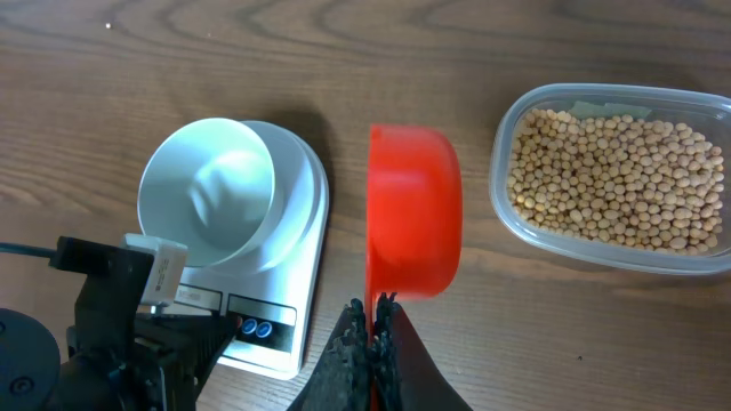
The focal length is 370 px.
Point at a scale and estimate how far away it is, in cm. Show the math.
Pixel: (257, 287)
Edge pixels: (221, 363), (311, 149)
Span in the image = sqrt((311 - 221)**2 + (363 - 149)**2) = 232 px
Real span ~ 20.7 cm
Depth = focal length * real span / span in the image = 370 * 20.7 / 232 = 33.0 cm
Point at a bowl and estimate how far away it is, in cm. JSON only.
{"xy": [676, 106], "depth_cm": 24.5}
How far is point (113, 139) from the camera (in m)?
0.42
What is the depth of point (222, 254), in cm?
30.6
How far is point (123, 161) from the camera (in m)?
0.41
